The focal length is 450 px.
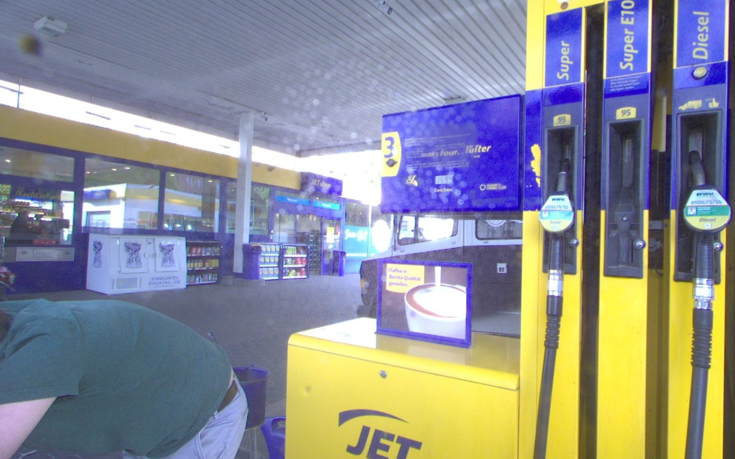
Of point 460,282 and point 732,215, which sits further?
point 460,282

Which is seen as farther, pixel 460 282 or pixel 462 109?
pixel 460 282

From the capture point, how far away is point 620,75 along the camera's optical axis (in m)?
1.26

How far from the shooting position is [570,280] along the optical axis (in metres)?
4.84

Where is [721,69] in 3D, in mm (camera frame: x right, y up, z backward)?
(808, 346, -994)

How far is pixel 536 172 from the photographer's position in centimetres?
119

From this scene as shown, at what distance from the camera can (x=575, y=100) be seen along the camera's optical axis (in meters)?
1.13

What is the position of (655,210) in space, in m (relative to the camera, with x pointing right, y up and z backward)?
(0.74, 0.05, -1.13)

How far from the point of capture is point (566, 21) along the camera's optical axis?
1.14 m

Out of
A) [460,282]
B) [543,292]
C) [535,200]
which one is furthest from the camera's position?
[460,282]

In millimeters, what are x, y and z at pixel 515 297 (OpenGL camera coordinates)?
(1779, -761, -5192)

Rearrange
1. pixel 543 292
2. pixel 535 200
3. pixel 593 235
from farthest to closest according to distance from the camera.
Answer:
pixel 543 292 > pixel 535 200 > pixel 593 235

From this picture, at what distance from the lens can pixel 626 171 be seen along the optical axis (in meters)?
1.28

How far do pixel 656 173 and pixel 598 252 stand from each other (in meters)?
0.28

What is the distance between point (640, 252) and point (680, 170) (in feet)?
0.75

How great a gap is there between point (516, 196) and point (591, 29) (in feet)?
1.64

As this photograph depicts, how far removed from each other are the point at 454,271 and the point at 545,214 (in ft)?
14.5

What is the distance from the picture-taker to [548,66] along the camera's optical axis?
1166 mm

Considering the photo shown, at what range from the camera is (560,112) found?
113 centimetres

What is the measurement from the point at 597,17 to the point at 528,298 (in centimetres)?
442

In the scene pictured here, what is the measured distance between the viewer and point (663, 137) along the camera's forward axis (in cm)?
120

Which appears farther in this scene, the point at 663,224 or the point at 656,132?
the point at 656,132

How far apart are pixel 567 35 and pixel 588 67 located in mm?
222
